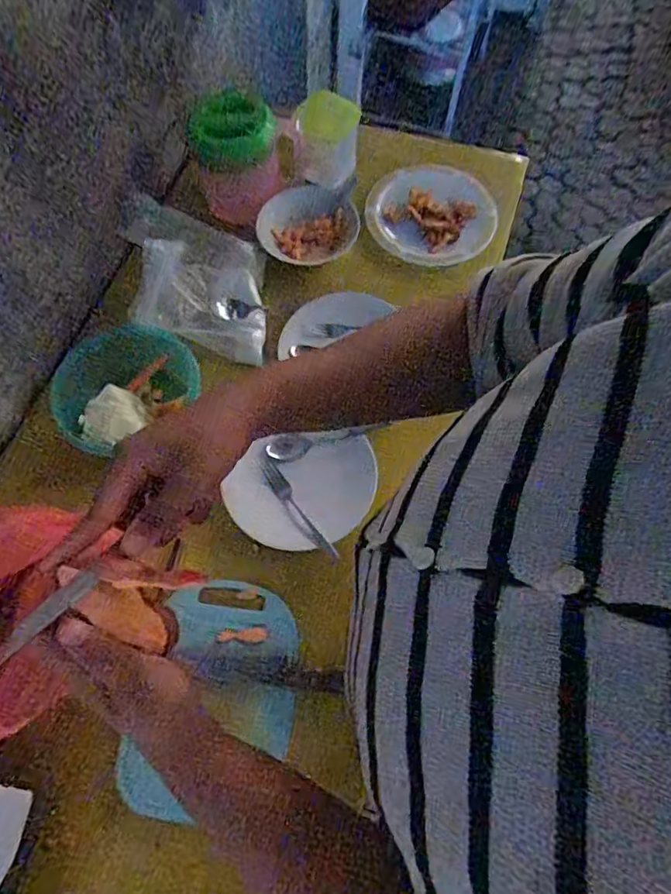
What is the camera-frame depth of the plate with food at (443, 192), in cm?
88.7
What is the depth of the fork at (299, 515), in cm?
68.9
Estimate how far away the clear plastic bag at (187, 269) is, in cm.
78.1
